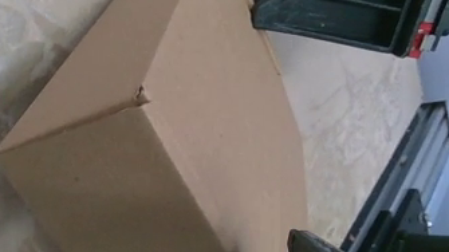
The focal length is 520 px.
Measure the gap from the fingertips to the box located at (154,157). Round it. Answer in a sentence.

From the fingertips, the distance to the box located at (154,157) comes to 1 inch.

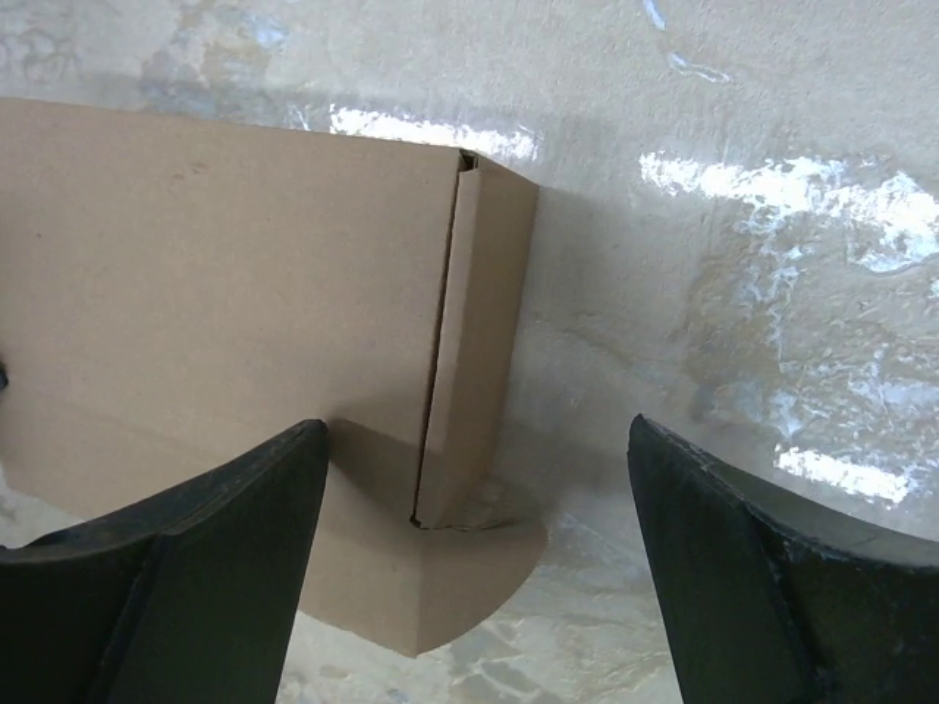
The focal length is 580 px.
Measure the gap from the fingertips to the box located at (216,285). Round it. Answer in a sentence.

From the fingertips, the distance to the box located at (216,285) comes to 3 inches.

